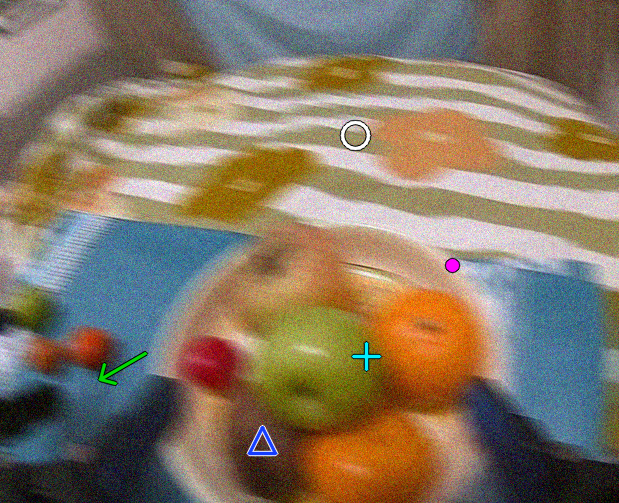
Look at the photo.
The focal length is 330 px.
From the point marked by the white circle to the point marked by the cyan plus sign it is 0.644 m.
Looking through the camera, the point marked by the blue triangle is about 0.135 m away.
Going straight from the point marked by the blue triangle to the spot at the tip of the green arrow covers 0.181 m.
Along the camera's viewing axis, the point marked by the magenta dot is 0.185 m out.
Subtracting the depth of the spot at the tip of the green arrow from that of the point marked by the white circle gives 0.461 m.
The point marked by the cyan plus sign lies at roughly 0.118 m from the camera.
